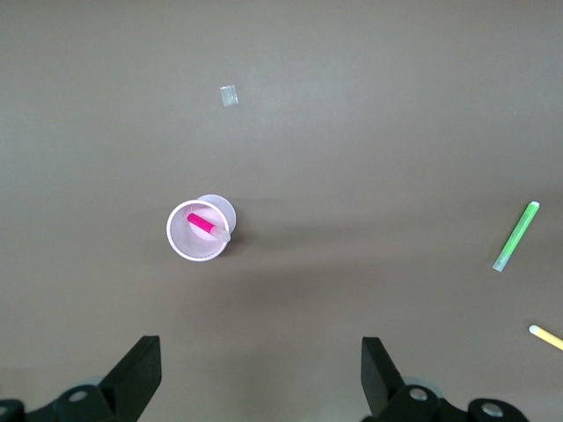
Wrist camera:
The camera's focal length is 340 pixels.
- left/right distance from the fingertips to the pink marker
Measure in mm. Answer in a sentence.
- It comes to 81 mm to the left.
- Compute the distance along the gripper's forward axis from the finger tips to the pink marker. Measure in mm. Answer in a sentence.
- It's 321 mm.
